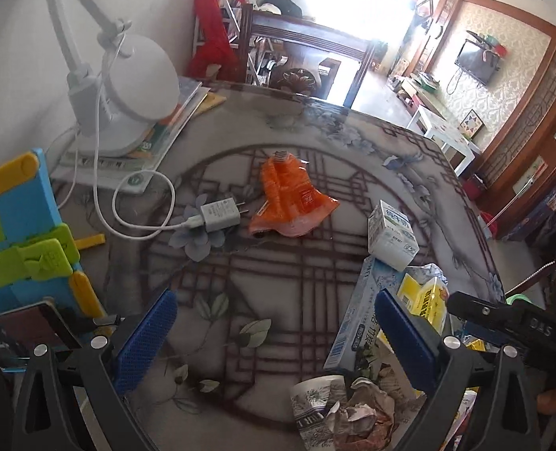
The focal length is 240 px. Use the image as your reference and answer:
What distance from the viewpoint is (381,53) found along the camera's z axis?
11.779ft

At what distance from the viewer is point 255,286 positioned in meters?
0.26

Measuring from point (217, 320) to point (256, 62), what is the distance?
4.450ft

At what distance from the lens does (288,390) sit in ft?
0.67

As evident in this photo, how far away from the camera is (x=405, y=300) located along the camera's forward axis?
0.24 m

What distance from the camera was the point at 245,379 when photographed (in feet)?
0.66

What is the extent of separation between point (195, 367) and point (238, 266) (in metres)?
0.12

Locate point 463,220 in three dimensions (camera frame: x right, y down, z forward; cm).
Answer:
(41.7, -1.1, 43.5)

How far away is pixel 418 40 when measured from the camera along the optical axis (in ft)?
9.33

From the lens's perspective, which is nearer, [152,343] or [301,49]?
[152,343]

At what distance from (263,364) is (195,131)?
1.239ft

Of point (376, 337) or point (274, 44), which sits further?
point (274, 44)

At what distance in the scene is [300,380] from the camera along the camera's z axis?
21.2 centimetres

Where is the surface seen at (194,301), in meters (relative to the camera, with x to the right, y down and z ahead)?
(-0.087, 0.080, 0.237)

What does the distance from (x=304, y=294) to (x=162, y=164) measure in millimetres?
274

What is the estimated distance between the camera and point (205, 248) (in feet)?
0.90

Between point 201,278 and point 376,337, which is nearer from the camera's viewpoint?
point 376,337
